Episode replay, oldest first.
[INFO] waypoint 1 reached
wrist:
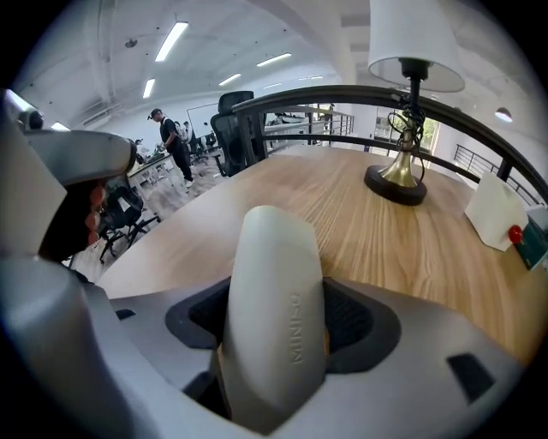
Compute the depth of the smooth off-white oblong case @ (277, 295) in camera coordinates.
0.06 m
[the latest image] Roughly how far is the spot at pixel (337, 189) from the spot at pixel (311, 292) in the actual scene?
0.21 m
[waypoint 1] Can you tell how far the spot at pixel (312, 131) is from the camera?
1.64 m
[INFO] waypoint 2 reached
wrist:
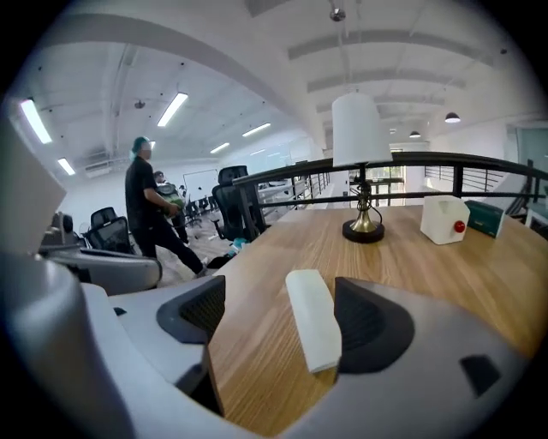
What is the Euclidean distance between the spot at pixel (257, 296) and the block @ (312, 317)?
0.12 m
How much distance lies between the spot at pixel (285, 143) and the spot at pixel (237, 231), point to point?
4.86 m
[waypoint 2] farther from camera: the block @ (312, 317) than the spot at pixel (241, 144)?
no
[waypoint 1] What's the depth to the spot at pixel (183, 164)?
2.18 m
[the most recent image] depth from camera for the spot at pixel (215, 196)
1.23 m
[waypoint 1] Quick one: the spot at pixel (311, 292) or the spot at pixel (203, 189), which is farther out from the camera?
the spot at pixel (203, 189)
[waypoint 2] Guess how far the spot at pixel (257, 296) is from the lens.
0.23 m
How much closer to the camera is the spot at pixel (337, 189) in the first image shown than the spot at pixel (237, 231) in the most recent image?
1.20 m
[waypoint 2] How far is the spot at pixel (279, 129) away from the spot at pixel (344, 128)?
5.43 m
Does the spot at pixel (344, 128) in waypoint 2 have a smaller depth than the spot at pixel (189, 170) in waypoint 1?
yes
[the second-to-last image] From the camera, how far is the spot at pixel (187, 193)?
2.14 m
